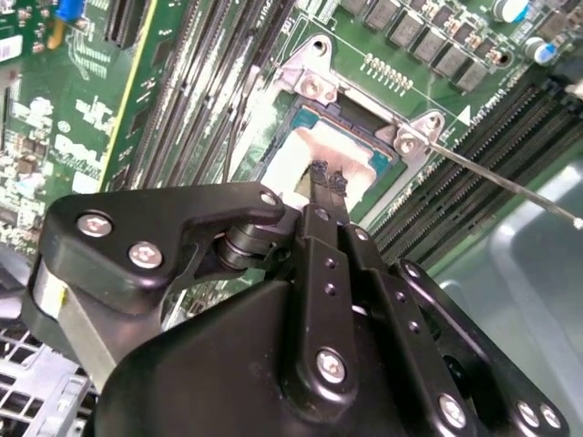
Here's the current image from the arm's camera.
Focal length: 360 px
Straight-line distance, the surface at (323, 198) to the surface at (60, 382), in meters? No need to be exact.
0.22

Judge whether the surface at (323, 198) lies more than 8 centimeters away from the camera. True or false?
true

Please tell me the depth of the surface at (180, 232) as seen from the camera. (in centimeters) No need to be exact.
8

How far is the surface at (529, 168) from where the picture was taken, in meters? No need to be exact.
0.16

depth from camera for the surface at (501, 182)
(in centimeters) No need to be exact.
11

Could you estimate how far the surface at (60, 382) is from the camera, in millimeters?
235

